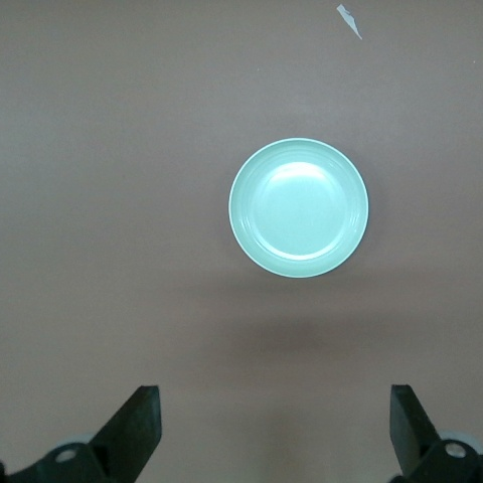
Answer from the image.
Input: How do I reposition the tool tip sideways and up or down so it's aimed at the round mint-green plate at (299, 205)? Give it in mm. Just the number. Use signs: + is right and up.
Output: (+7, +85)
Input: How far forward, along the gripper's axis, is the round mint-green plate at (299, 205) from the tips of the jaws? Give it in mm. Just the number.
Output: 416
